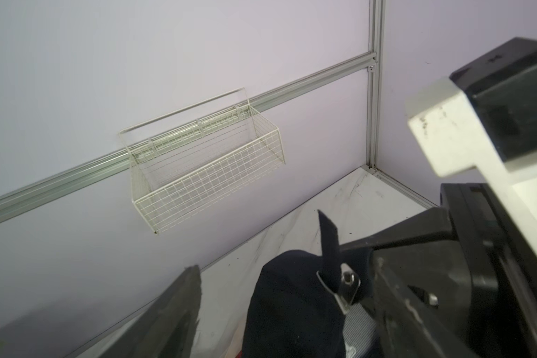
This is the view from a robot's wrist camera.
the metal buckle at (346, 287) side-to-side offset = right by 0.033 metres
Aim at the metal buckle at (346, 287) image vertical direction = down
